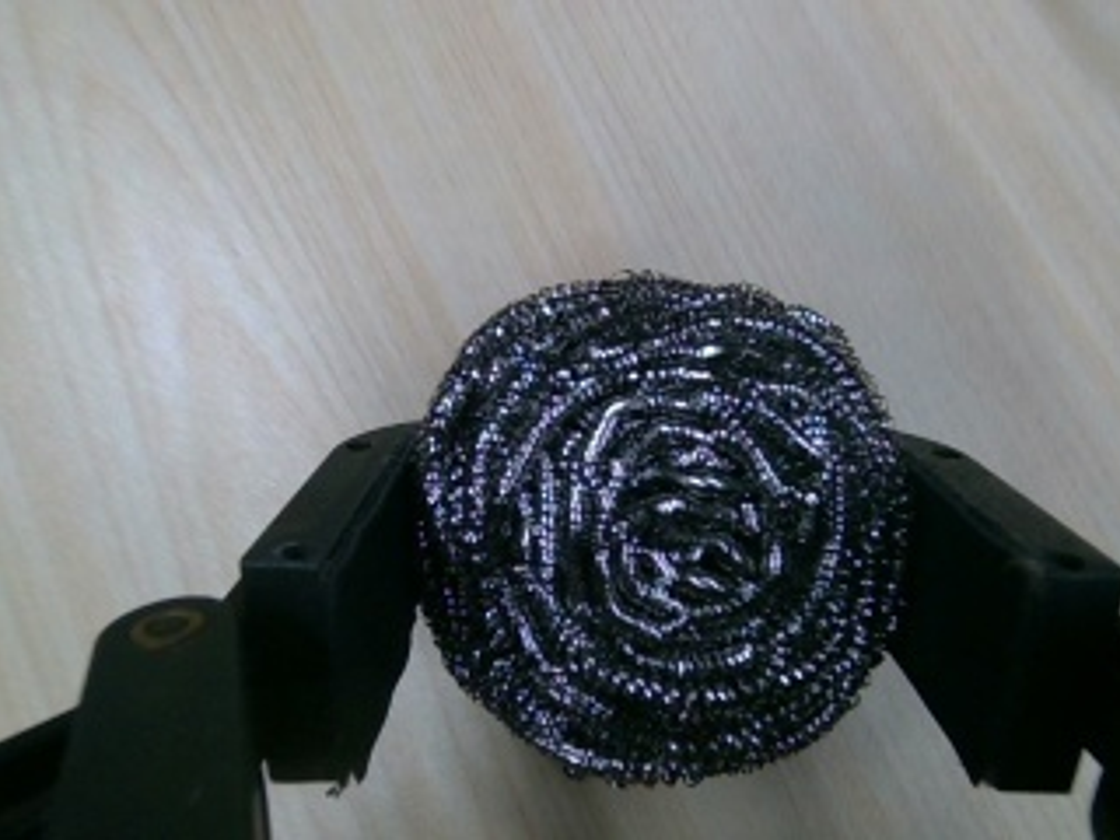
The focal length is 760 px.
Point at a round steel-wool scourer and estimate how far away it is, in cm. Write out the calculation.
Position in the image: (663, 467)
Edge pixels: (663, 278), (663, 782)
Apparent span = 782 - 278 = 504 px
Real span ≈ 5.4 cm
Depth = focal length * real span / apparent span = 760 * 5.4 / 504 = 8.1 cm
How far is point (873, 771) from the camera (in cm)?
12.0
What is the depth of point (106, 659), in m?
0.061
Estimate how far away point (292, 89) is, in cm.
12.8
